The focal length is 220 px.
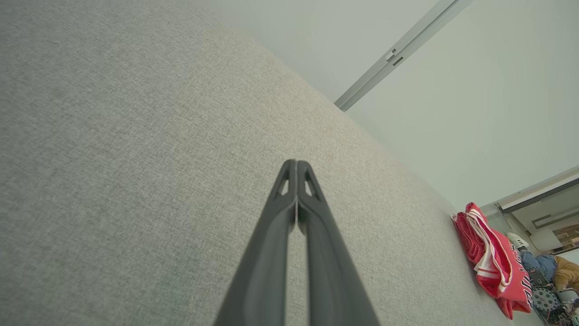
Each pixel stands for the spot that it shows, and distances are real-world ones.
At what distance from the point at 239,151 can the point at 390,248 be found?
0.219m

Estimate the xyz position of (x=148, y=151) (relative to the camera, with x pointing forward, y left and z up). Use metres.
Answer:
(0.160, 0.104, 0.003)

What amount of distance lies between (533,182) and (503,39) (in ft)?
2.455

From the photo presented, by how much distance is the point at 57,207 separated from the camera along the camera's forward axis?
0.117 meters

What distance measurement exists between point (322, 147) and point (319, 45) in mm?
482

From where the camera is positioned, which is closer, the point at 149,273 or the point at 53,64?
the point at 149,273

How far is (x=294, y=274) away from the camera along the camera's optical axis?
0.588ft

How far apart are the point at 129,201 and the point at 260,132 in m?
0.137

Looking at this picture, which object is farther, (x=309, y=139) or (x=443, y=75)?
(x=443, y=75)

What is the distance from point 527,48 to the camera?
60.3 cm

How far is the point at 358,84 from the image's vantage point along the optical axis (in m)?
0.730

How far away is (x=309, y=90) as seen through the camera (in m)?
0.407

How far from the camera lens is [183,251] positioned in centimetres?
14.4

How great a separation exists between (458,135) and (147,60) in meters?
0.993

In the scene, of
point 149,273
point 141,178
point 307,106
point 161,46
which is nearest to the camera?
point 149,273

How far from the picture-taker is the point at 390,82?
0.720 meters

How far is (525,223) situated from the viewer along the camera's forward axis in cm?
300.1

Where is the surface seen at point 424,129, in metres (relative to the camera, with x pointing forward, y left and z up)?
(0.819, -0.505, 0.096)

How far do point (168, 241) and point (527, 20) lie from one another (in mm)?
945

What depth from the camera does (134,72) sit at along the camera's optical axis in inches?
7.39

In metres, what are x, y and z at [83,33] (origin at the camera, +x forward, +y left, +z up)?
(0.178, 0.178, 0.104)

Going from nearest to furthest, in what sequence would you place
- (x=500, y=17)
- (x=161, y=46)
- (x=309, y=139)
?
(x=161, y=46) < (x=309, y=139) < (x=500, y=17)

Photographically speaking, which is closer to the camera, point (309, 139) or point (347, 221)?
point (347, 221)
